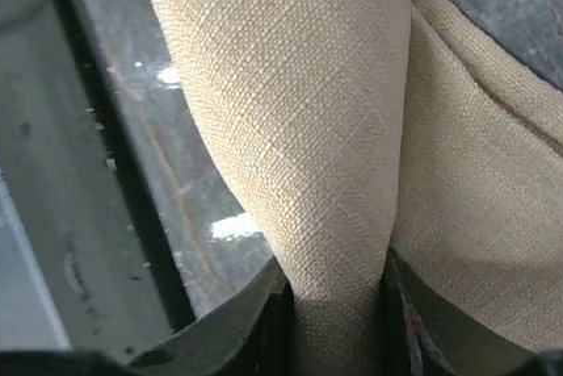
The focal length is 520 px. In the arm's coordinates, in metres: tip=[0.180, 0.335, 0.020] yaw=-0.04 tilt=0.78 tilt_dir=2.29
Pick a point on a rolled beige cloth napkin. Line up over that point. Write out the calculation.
Rolled beige cloth napkin: pixel (322, 70)
Spot straight below the gripper: (359, 247)
Gap right in the image ≈ 0.015 m, ignoring height (the point only appears left of the landing spot because of the viewpoint)
Gap up in the image ≈ 0.058 m
Image right, in the arm's axes = (cos(yaw), sin(yaw)) = (cos(-0.04), sin(-0.04)) = (0.999, -0.040)
Image up, in the arm's axes = (-sin(yaw), cos(yaw)) = (0.040, 0.999)
Move = gap right · image right + gap up · image up = 0.015 · (0.999, -0.040) + 0.058 · (0.040, 0.999) = (0.017, 0.057) m
New position = tip + move = (0.180, 0.335) + (0.017, 0.057) = (0.197, 0.392) m
Distance to move = √(0.017² + 0.057²) = 0.059 m
Lined up before moving (within 0.02 m)? 0.059 ≥ 0.02, so no
